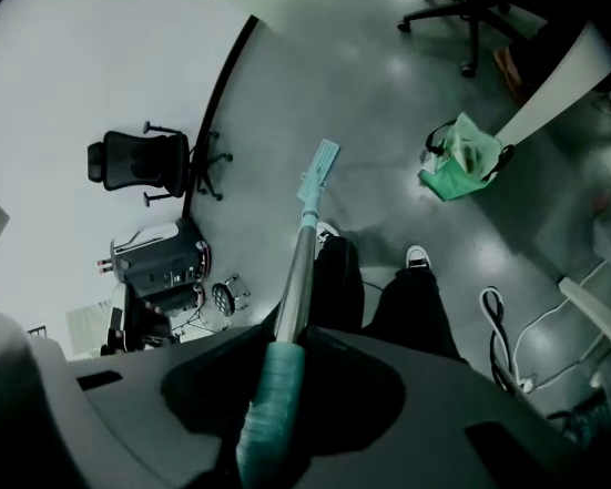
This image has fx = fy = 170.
Of pixel column 427, row 206 and pixel column 256, row 281, the one sitting further away is pixel column 256, row 281.
The distance from the camera to pixel column 418, row 263 is 0.67 metres.
Seen from the camera, pixel column 258, row 132 lies at a depth of 1.06 metres.
The estimated distance from pixel column 160, row 273 to pixel column 274, row 285 is 1.29 metres.
